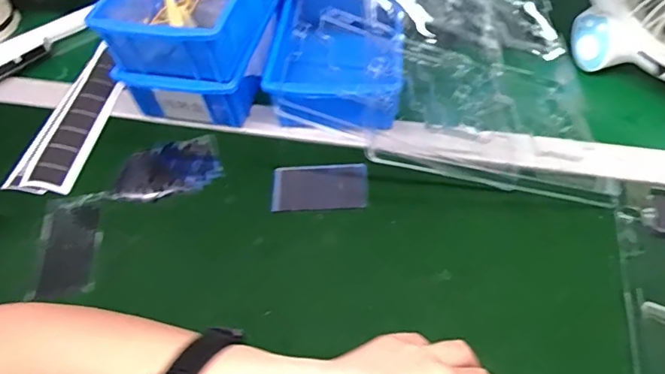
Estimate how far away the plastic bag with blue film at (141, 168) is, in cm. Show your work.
Endpoints: (55, 201), (219, 161)
Actual size ≈ 17.0 cm
Apparent size = √((219 − 55)² + (201 − 161)²) = 169 px
Focal length ≈ 500 px
Distance = focal length × actual size / apparent size = 500 × 17.0 / 169 = 50.3 cm
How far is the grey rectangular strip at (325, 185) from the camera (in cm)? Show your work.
Endpoints: (272, 190), (368, 185)
Actual size ≈ 9.4 cm
Apparent size = √((368 − 272)² + (190 − 185)²) = 96 px
Distance = focal length × actual size / apparent size = 500 × 9.4 / 96 = 49.0 cm
